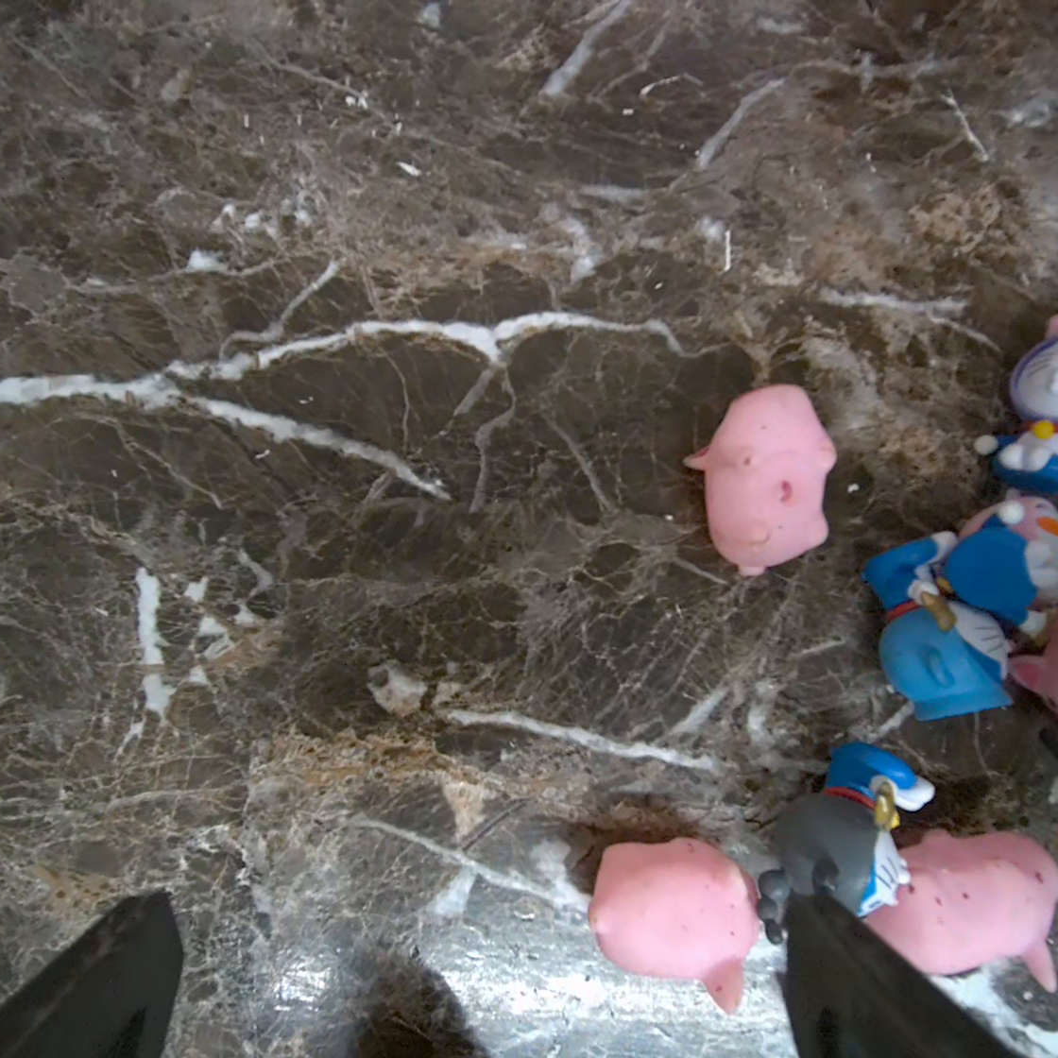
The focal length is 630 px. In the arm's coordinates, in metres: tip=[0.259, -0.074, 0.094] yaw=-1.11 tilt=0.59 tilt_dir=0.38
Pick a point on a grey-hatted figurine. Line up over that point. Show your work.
Grey-hatted figurine: at (833, 828)
Spot straight below the gripper: (461, 793)
Error right in the picture: about 0.094 m
Error up in the picture: about -0.004 m
Picture right, in the arm's axes = (cos(yaw), sin(yaw)) = (cos(-1.11), sin(-1.11)) = (0.445, -0.896)
Picture up, in the arm's axes = (-sin(yaw), cos(yaw)) = (0.896, 0.445)
Move = error right * picture right + error up * picture up = 0.094 * (0.445, -0.896) + (-0.004) * (0.896, 0.445) = (0.038, -0.086) m
Target = tip + move = (0.259, -0.074) + (0.038, -0.086) = (0.297, -0.160) m
Distance to move = sqrt(0.038^2 + (-0.086)^2) = 0.094 m
Lined up before moving (within 0.02 m)? 0.094 >= 0.02, so no
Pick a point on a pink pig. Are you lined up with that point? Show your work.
Pink pig: at (763, 462)
Spot straight below the gripper: (461, 793)
Error right in the picture: about 0.079 m
Error up in the picture: about 0.083 m
Picture right, in the arm's axes = (cos(yaw), sin(yaw)) = (cos(-1.11), sin(-1.11)) = (0.445, -0.896)
Picture up, in the arm's axes = (-sin(yaw), cos(yaw)) = (0.896, 0.445)
Move = error right * picture right + error up * picture up = 0.079 * (0.445, -0.896) + 0.083 * (0.896, 0.445) = (0.110, -0.034) m
Target = tip + move = (0.259, -0.074) + (0.110, -0.034) = (0.369, -0.108) m
Distance to move = sqrt(0.110^2 + (-0.034)^2) = 0.115 m
Lined up (within 0.02 m)? 0.115 >= 0.02, so no
